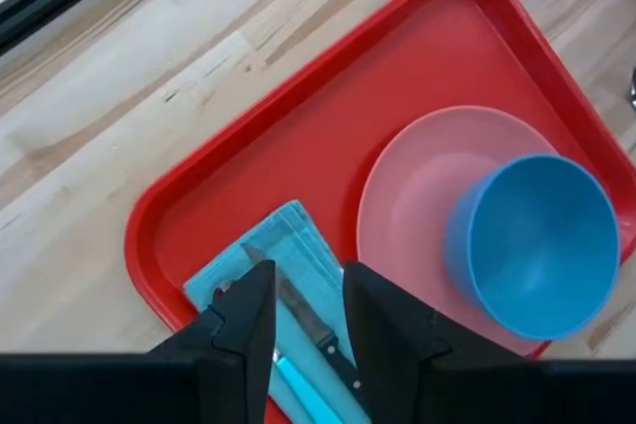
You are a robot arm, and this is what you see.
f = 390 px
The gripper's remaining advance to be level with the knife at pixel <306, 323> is 181 millimeters.
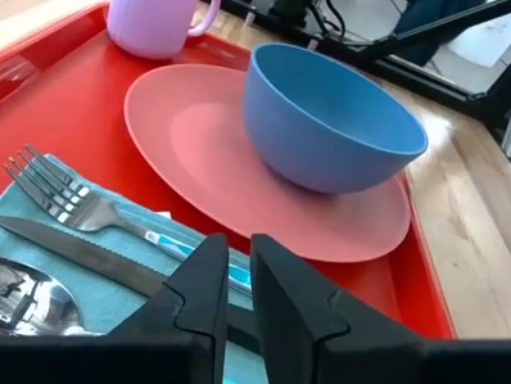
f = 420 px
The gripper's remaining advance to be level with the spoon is 56 millimeters.
